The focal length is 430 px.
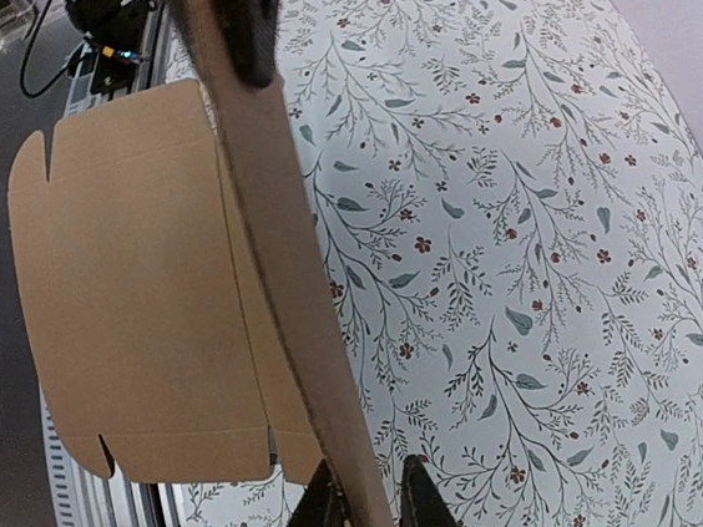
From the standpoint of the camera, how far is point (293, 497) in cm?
35.1

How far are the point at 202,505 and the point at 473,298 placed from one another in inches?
13.08

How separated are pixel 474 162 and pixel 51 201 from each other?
0.427m

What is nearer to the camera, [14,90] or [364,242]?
[364,242]

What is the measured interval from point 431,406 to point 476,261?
147 mm

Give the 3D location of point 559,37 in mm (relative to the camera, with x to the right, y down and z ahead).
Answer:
(293, -319, 494)

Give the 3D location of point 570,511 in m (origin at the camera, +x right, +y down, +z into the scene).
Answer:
(0.211, 0.244, 0.329)

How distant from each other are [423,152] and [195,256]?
26.1 centimetres

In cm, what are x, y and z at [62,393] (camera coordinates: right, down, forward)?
(-28.1, 12.7, 33.6)

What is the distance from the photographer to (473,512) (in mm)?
337

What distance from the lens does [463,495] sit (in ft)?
1.124

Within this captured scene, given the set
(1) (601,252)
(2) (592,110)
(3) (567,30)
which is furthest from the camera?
(3) (567,30)

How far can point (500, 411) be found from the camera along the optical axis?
36.3 centimetres

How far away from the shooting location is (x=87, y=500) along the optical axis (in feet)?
1.142

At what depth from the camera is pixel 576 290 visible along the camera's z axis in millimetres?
392

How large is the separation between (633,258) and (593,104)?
0.685 ft

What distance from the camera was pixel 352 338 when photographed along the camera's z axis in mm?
391

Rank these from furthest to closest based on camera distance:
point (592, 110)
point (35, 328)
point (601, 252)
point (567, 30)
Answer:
1. point (567, 30)
2. point (592, 110)
3. point (601, 252)
4. point (35, 328)

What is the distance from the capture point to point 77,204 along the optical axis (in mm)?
320

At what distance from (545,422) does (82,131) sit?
505 millimetres

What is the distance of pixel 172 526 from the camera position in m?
0.344

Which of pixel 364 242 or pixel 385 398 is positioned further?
pixel 364 242

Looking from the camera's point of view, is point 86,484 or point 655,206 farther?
point 655,206
